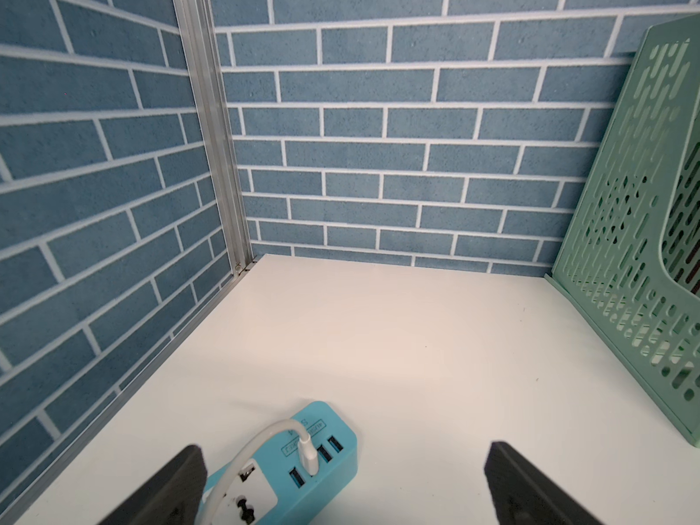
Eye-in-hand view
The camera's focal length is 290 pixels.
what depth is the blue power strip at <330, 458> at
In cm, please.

I'd estimate 18.0 centimeters.

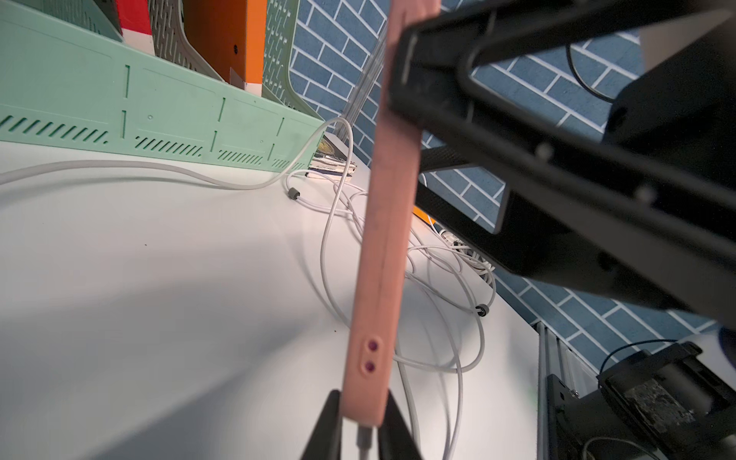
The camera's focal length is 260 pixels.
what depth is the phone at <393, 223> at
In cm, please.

I'd estimate 6.8 centimeters.

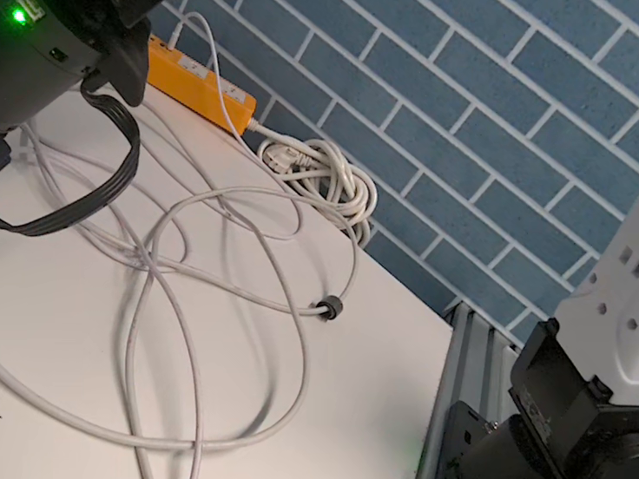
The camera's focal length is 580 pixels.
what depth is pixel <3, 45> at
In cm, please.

I'd estimate 14.0 centimeters.

